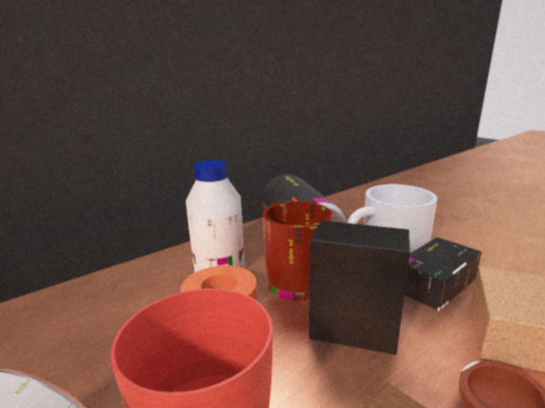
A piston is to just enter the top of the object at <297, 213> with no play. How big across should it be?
0.057 m
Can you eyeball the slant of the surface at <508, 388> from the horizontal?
1 degree
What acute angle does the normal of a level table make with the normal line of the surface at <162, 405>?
89 degrees
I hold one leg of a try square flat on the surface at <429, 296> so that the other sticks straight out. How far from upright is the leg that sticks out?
90 degrees
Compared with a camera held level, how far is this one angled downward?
20 degrees
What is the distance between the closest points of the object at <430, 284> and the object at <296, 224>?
0.060 m
